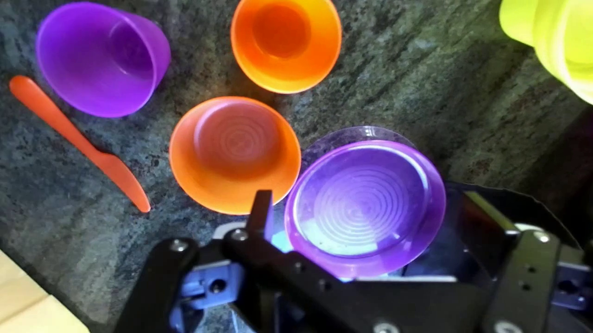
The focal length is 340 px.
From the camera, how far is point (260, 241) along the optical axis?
11.2 centimetres

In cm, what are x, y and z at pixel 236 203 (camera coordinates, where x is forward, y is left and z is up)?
(34.6, 6.3, -3.6)

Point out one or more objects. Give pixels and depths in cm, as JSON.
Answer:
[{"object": "orange bowl", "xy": [234, 157], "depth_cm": 36.1}, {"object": "orange cup", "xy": [285, 41], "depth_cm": 31.1}, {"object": "purple dish", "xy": [359, 210], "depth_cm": 40.4}, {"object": "flat orange knife", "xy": [83, 143], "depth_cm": 33.9}]

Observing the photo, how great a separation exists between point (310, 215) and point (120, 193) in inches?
8.37

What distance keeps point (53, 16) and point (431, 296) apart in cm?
26.6

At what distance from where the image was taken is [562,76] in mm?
222

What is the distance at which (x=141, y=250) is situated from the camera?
407mm

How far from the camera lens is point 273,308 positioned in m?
0.098

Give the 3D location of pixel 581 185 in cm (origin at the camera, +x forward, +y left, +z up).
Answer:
(42.0, -34.8, -2.1)

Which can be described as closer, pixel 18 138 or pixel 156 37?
pixel 156 37

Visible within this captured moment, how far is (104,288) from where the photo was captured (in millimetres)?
428

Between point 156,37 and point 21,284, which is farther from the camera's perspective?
point 21,284

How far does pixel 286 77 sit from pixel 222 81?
7.9 centimetres

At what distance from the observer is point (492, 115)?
0.368 m

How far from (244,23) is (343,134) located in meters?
0.154

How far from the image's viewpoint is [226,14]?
0.303 meters

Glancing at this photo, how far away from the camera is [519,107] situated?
36.7 cm

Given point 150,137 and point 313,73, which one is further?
point 150,137
